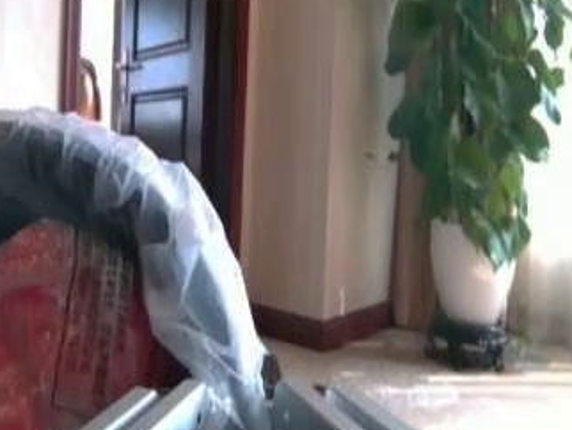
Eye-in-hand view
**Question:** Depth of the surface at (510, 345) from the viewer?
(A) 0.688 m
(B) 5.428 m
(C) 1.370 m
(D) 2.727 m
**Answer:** (D)

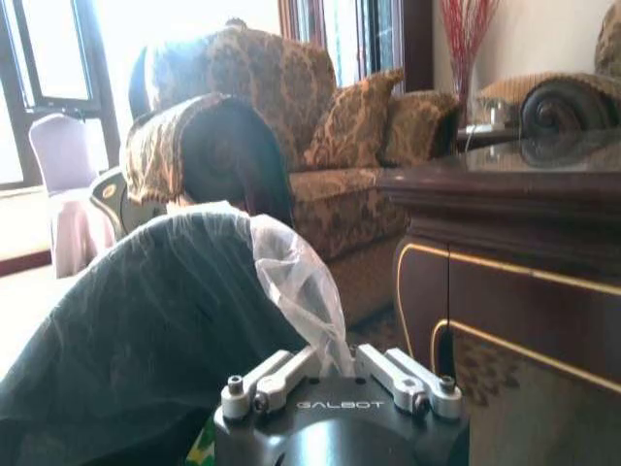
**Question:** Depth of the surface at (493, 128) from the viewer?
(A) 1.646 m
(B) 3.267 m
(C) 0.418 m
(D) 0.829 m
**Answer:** (A)

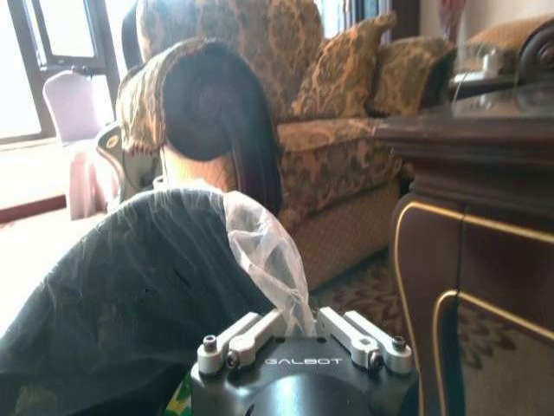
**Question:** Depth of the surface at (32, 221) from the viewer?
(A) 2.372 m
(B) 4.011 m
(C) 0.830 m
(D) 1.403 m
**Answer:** (A)

